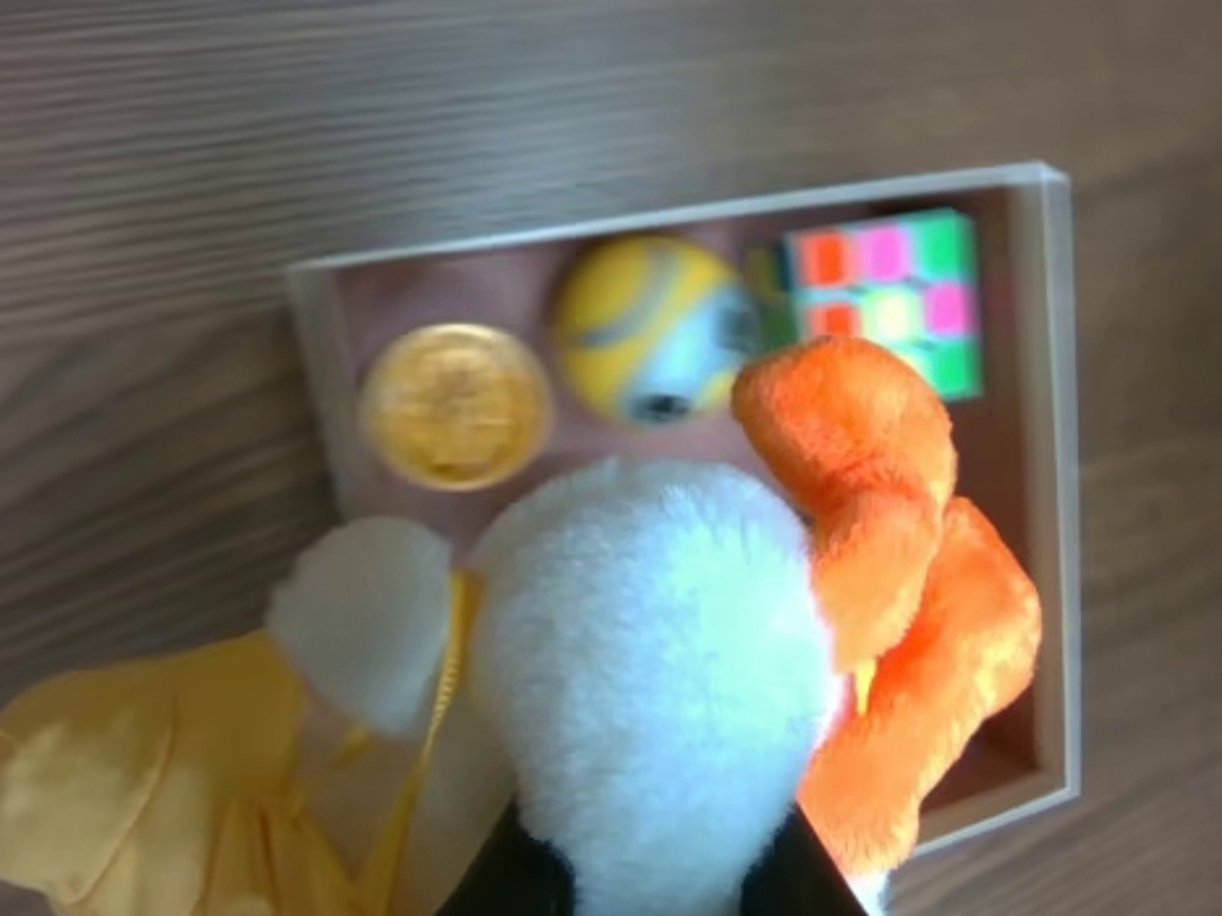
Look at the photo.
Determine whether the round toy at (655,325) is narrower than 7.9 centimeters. yes
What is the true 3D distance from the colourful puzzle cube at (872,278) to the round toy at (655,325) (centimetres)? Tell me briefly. 6.7 centimeters or so.
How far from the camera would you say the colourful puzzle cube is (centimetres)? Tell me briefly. About 24.8 centimeters.
